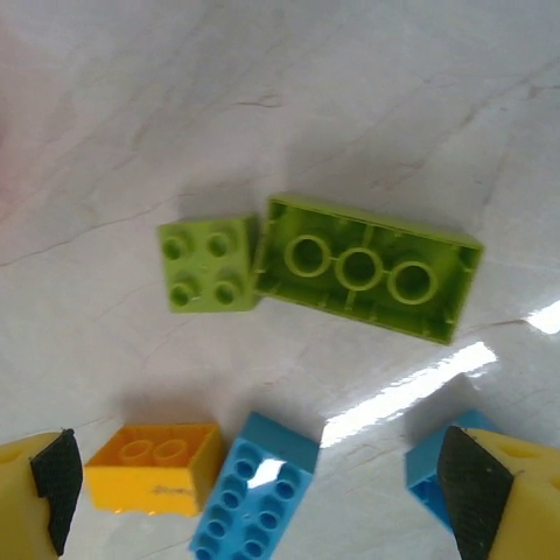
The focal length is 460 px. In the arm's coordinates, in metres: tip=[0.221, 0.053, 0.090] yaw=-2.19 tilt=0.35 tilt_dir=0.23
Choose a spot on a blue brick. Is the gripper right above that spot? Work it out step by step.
Blue brick: at (254, 491)
Going straight down, the gripper lands at: (316, 327)
Gap right in the picture ≈ -0.020 m
Gap up in the picture ≈ -0.062 m
Picture right, in the arm's axes = (cos(yaw), sin(yaw)) = (cos(-2.19), sin(-2.19)) = (-0.580, -0.814)
Picture up, in the arm's axes = (-sin(yaw), cos(yaw)) = (0.814, -0.580)
Move = gap right · picture right + gap up · picture up = -0.020 · (-0.580, -0.814) + (-0.062) · (0.814, -0.580) = (-0.039, 0.052) m
Goal = tip + move = (0.221, 0.053) + (-0.039, 0.052) = (0.182, 0.105) m
Length of the move = √((-0.039)² + 0.052²) = 0.065 m
Lined up (within 0.02 m)? 0.065 ≥ 0.02, so no
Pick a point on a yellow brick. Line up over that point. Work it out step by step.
Yellow brick: at (154, 470)
Going straight down, the gripper lands at: (316, 327)
Gap right in the picture ≈ -0.055 m
Gap up in the picture ≈ -0.050 m
Picture right, in the arm's axes = (cos(yaw), sin(yaw)) = (cos(-2.19), sin(-2.19)) = (-0.580, -0.814)
Picture up, in the arm's axes = (-sin(yaw), cos(yaw)) = (0.814, -0.580)
Move = gap right · picture right + gap up · picture up = -0.055 · (-0.580, -0.814) + (-0.050) · (0.814, -0.580) = (-0.009, 0.074) m
Goal = tip + move = (0.221, 0.053) + (-0.009, 0.074) = (0.212, 0.127) m
Length of the move = √((-0.009)² + 0.074²) = 0.075 m
Already lined up (within 0.02 m)? 0.075 ≥ 0.02, so no
